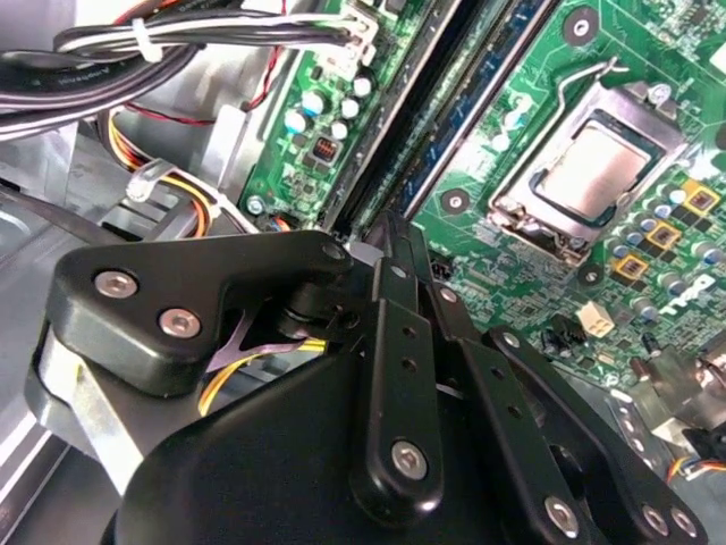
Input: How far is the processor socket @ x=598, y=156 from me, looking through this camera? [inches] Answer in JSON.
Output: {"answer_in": 6.7}
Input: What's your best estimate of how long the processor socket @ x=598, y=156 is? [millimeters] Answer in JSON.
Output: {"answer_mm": 72}
